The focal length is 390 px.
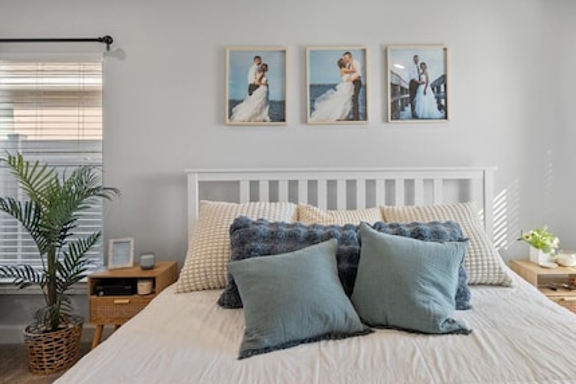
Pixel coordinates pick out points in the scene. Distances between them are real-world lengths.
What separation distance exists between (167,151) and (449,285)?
203 centimetres

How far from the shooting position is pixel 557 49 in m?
2.48

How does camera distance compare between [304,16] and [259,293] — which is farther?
[304,16]

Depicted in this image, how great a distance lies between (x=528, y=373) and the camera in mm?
1185

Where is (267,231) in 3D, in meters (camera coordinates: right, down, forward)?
(-0.09, 0.18, 1.89)

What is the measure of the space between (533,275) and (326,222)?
1338 mm

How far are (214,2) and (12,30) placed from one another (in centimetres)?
139

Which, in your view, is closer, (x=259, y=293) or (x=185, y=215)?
(x=259, y=293)

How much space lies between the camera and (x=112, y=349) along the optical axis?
151cm

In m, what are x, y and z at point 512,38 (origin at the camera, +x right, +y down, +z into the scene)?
(1.56, -1.07, 2.51)

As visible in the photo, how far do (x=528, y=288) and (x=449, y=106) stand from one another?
4.10 feet

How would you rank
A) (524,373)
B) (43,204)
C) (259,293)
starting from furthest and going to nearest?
(43,204), (259,293), (524,373)

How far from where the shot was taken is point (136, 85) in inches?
110

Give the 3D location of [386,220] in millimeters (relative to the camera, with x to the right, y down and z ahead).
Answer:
(549, 156, 2151)

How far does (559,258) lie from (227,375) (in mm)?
2136

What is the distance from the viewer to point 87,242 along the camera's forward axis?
8.71ft

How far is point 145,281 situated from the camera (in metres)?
2.55

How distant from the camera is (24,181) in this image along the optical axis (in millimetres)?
2491

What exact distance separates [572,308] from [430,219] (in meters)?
1.05

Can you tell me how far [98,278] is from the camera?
256 centimetres

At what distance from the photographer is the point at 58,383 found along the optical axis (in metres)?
1.31

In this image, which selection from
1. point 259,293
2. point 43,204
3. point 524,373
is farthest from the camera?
point 43,204

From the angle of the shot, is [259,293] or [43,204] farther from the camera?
[43,204]
